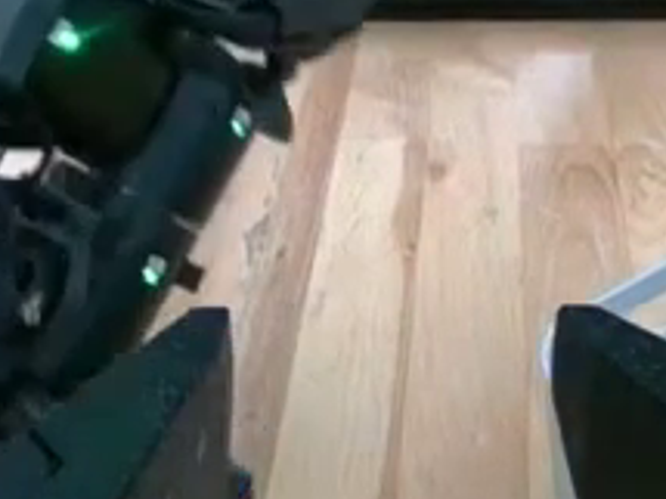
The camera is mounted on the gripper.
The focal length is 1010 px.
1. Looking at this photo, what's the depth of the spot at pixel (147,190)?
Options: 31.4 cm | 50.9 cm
31.4 cm
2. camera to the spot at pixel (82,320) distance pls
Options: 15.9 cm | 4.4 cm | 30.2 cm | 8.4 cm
30.2 cm
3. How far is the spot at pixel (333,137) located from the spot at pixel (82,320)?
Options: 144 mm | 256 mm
256 mm
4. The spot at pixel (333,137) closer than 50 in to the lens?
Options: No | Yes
Yes
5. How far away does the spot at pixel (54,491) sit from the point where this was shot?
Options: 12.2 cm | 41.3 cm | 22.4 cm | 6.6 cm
6.6 cm
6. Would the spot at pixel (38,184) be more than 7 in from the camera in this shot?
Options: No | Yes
Yes
